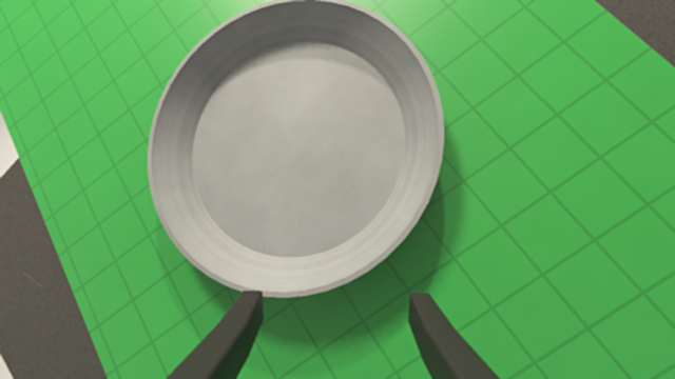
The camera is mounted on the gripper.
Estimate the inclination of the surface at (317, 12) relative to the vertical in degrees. 44
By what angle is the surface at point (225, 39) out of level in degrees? 46
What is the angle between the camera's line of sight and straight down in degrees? 15
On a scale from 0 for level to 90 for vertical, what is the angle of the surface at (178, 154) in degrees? 43
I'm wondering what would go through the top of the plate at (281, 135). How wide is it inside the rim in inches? 6.5
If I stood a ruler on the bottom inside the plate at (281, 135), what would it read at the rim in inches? 0.6
